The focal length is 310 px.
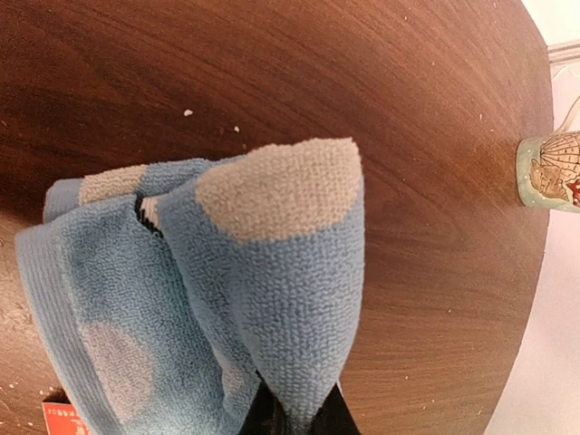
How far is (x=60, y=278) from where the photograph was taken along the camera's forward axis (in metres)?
0.075

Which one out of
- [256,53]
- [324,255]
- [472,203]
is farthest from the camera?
[472,203]

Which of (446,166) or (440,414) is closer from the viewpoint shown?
(446,166)

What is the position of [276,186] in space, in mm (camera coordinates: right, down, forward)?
(-4, -7, 69)

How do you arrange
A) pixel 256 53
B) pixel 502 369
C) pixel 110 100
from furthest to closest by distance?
pixel 502 369, pixel 256 53, pixel 110 100

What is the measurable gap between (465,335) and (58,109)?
0.312 meters

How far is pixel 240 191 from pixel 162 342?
0.065 meters

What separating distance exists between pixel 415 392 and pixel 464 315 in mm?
76

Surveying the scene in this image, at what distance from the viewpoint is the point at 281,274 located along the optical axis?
0.221ft

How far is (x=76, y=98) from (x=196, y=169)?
0.058 meters

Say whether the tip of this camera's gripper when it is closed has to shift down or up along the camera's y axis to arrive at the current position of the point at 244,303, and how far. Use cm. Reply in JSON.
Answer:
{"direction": "up", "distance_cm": 3.4}

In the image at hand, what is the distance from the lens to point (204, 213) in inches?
2.91

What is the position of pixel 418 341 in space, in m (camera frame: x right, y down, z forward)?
(0.087, 0.088, 0.192)

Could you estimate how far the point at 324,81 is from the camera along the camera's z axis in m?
0.143

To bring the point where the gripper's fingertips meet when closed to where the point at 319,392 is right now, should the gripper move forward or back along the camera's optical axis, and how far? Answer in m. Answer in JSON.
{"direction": "back", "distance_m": 0.027}

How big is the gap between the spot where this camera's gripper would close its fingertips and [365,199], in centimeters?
9.9

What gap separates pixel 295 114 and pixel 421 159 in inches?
3.59

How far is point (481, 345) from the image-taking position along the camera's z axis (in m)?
0.247

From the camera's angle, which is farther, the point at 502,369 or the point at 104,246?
the point at 502,369

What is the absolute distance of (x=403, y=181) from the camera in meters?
0.173

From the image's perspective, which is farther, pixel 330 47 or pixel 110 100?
pixel 330 47

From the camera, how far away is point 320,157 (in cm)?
7.1

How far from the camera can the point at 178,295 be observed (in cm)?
9.8

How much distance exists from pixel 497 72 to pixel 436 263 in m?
0.215

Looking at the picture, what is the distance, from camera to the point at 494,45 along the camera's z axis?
0.241m

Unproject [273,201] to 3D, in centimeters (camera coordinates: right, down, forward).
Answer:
(-0.5, -0.3, 6.9)

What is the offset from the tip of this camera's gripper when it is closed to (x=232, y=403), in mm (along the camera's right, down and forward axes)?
(-24, 14, 4)
